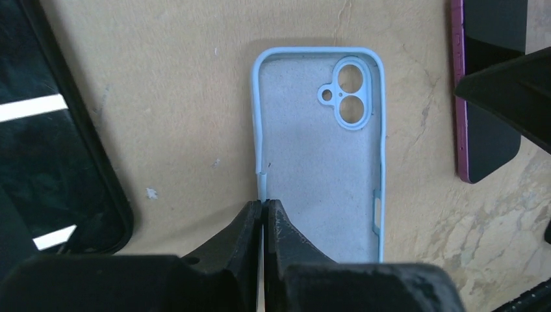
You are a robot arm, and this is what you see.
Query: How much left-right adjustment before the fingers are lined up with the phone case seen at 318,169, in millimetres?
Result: 32 to the right
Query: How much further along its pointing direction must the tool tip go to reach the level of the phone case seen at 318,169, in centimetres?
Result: 3.1
